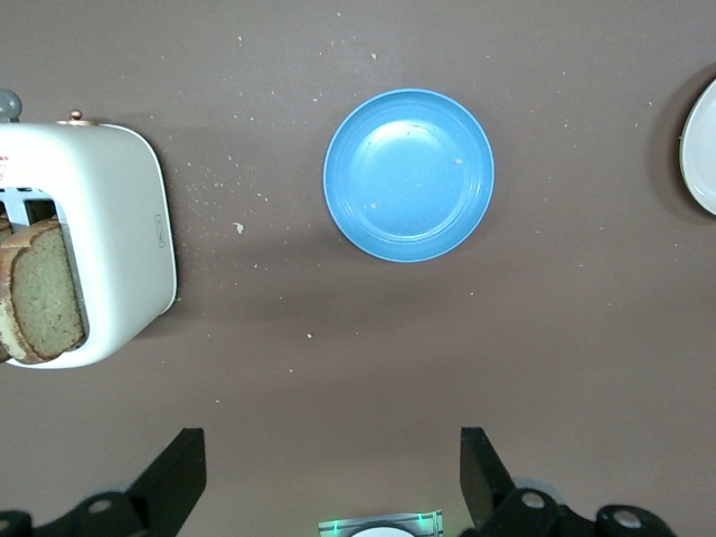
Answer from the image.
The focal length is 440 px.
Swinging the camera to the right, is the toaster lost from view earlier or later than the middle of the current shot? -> earlier
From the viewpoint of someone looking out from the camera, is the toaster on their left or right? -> left
